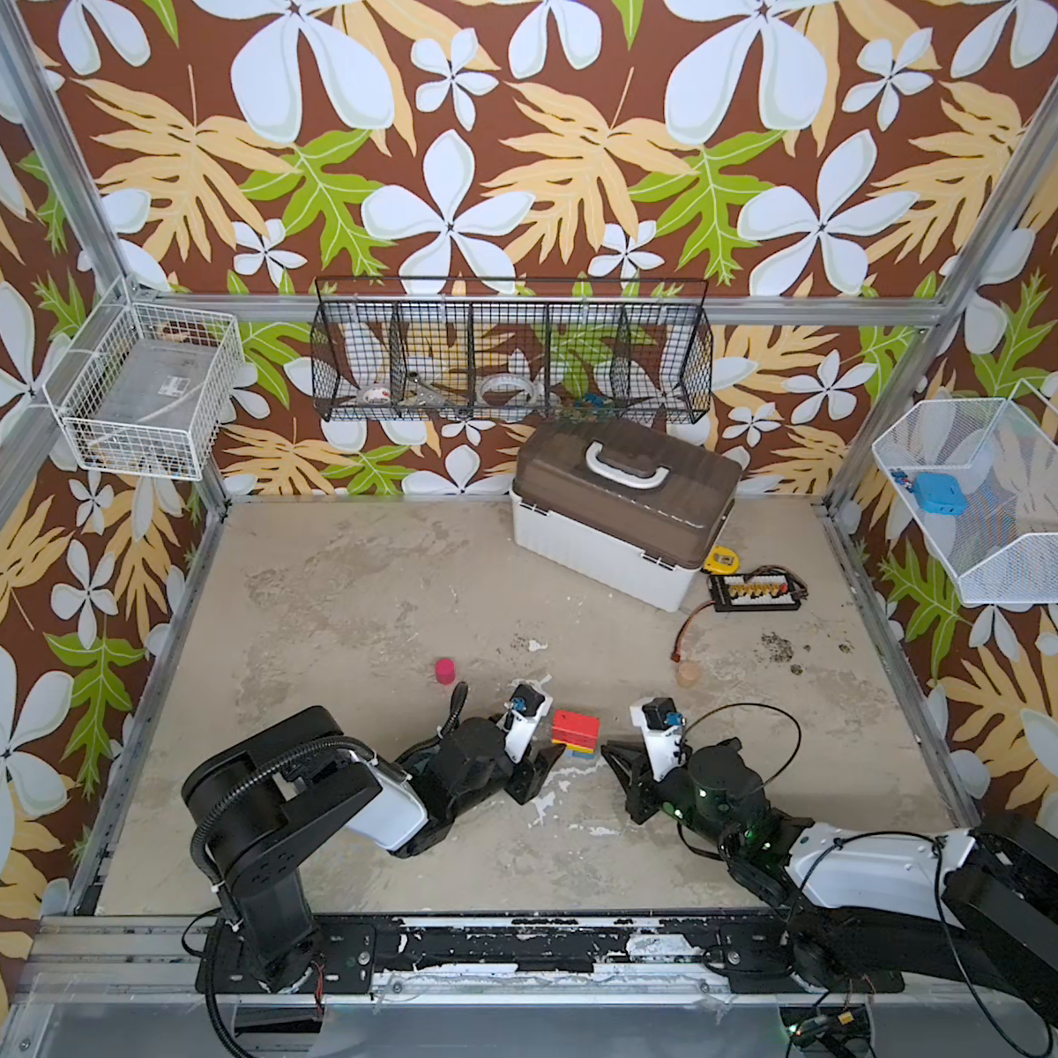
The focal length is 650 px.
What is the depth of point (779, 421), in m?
1.136
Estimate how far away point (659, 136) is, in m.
0.785
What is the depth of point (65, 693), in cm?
83.4
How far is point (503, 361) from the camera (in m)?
1.003
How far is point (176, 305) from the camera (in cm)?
92.9
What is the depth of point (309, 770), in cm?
53.8
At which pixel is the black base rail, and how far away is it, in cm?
(751, 953), 76.0 cm
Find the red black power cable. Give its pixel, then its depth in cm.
(674, 656), 101.2 cm
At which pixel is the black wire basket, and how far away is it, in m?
(398, 348), 0.985 m
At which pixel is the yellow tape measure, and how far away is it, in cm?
(722, 560), 111.2 cm
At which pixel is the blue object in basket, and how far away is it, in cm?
(940, 493), 87.2 cm
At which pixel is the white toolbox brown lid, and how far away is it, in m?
(630, 509), 0.964 m
